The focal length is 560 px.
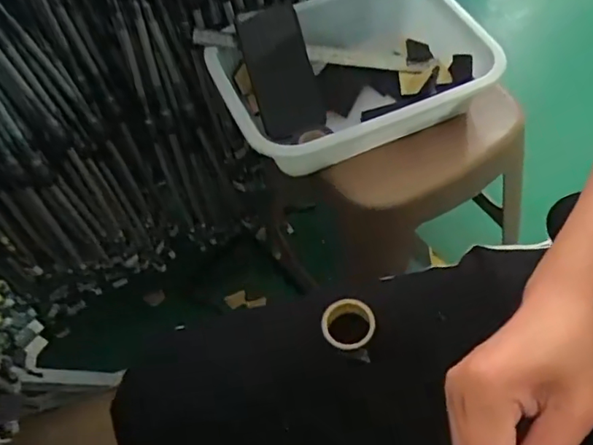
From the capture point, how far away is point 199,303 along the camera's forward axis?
1128mm

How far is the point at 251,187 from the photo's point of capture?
1011mm

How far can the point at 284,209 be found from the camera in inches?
42.49

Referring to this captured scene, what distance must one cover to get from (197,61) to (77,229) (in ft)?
1.02

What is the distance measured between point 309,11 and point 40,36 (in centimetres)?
33.4

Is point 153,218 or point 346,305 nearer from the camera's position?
point 346,305

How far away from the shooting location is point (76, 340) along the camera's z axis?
1.08m

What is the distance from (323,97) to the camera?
30.61 inches

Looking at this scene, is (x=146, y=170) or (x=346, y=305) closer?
(x=346, y=305)

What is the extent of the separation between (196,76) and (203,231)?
1.089 feet

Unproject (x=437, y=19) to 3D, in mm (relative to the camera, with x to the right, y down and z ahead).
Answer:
(192, -276, 744)

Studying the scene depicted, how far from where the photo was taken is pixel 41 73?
0.70 meters

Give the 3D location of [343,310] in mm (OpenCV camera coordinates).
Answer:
(35, 65, 407)

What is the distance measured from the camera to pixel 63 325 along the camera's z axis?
1.07 meters

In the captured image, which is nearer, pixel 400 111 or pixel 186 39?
pixel 400 111

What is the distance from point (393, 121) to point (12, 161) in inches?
18.84

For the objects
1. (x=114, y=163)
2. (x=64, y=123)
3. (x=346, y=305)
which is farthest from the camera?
(x=114, y=163)

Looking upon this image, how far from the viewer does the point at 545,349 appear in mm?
257

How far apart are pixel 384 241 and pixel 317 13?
1.842 ft

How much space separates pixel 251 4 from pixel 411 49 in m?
0.23

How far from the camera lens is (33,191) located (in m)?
0.78

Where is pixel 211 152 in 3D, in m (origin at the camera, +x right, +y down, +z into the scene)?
(-0.135, -0.114, 0.915)

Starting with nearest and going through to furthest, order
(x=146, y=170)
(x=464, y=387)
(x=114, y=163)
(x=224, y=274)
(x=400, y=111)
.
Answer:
(x=464, y=387) → (x=400, y=111) → (x=114, y=163) → (x=146, y=170) → (x=224, y=274)
